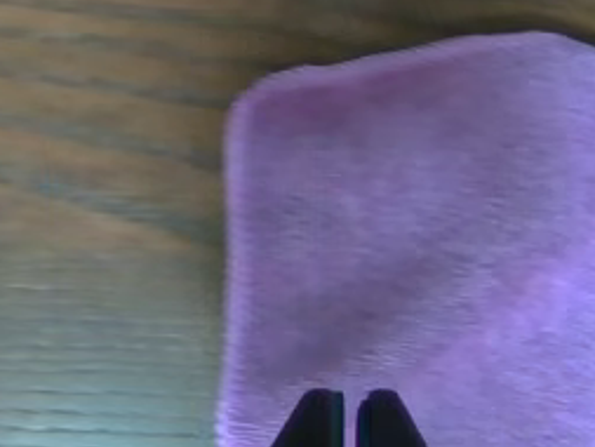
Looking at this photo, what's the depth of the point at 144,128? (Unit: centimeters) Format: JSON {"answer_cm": 20.1}
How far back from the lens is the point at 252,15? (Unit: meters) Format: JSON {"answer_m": 0.205}
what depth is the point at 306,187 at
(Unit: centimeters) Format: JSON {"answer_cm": 20.3}
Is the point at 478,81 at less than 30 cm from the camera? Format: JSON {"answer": true}
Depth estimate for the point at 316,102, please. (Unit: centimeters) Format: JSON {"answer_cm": 20.4}
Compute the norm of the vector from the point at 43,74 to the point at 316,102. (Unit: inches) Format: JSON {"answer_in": 2.8}
